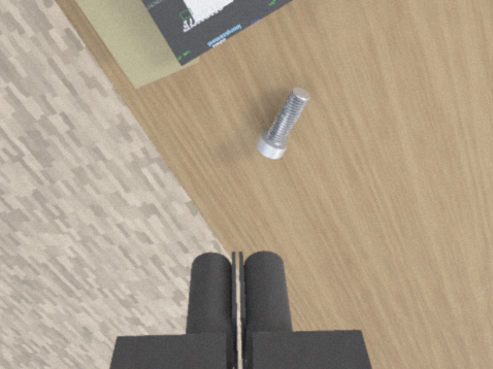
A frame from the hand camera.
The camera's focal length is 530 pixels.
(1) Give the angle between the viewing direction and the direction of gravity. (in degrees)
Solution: approx. 41 degrees
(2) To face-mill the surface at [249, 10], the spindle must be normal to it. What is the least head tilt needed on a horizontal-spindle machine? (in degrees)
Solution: approx. 70 degrees
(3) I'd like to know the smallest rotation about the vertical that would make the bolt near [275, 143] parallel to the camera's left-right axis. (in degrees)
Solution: approx. 67 degrees
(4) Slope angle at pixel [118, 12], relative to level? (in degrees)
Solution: approx. 0 degrees
